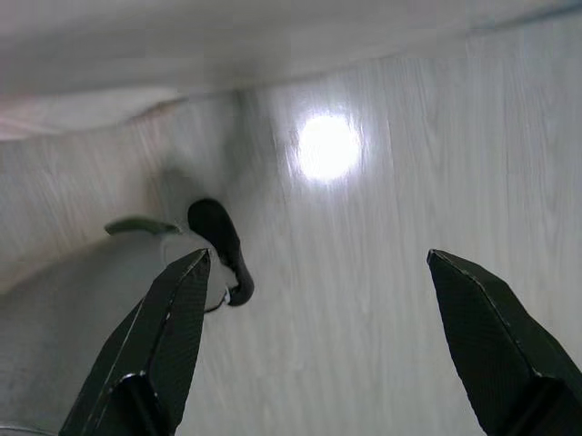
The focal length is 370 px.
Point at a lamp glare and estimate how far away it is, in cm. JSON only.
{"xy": [327, 145], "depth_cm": 58.9}
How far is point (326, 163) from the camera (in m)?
0.59
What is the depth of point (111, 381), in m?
0.07
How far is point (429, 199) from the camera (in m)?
0.61
